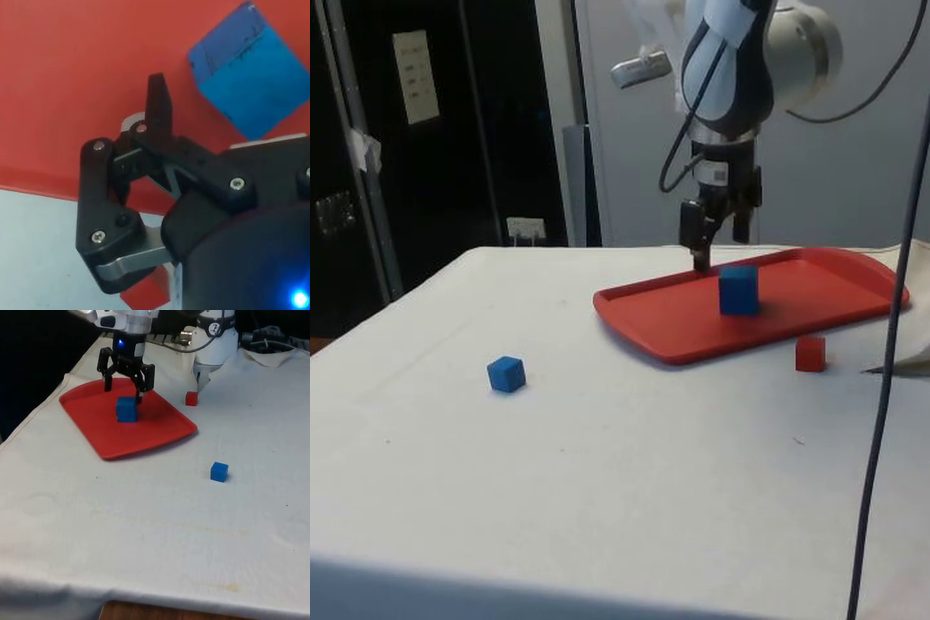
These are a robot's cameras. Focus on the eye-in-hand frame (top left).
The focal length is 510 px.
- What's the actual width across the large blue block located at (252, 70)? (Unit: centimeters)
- ~4.9 centimeters
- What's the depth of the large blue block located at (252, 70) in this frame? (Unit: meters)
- ~0.266 meters
